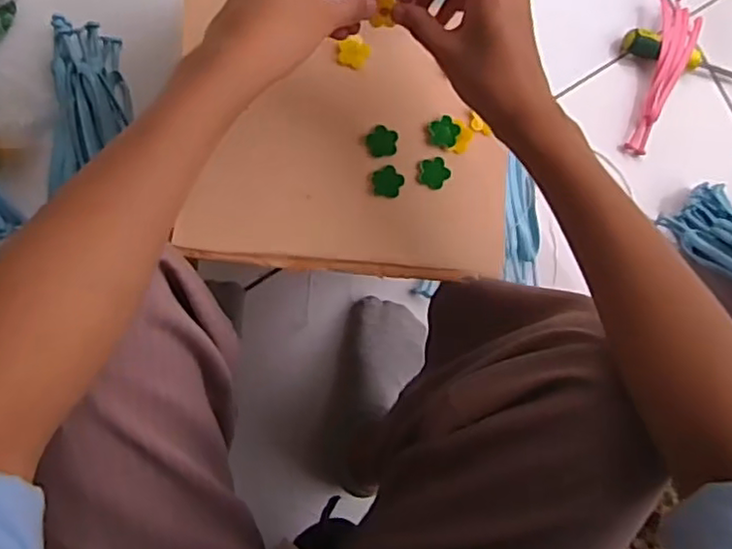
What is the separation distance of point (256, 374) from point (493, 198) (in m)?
0.335

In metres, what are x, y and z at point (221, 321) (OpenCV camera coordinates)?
(-0.089, 0.029, 0.392)

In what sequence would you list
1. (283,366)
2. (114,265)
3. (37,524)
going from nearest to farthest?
(37,524)
(114,265)
(283,366)

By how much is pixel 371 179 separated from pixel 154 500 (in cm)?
25.2

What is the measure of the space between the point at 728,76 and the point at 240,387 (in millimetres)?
671

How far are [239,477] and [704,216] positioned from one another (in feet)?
1.926

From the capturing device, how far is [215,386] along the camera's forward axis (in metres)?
0.402

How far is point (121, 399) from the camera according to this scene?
0.321m

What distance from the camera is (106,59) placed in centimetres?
65.0

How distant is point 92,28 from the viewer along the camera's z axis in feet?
2.109

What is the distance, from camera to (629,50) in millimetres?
737

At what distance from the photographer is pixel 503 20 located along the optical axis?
351 mm

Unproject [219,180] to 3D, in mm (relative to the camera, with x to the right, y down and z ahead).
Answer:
(-100, -64, 436)

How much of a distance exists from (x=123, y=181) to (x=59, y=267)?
46 millimetres

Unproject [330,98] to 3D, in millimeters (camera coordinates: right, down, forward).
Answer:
(-26, -125, 456)

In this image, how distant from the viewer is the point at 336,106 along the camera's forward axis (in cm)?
45.6

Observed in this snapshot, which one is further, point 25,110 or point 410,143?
point 25,110

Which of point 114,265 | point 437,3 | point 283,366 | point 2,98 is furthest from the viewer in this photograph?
point 283,366

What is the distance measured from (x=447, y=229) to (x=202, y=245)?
0.572ft

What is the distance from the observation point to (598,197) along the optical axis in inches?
13.45

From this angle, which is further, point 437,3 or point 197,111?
point 437,3

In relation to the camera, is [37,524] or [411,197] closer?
[37,524]

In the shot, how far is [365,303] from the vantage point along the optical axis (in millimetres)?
692
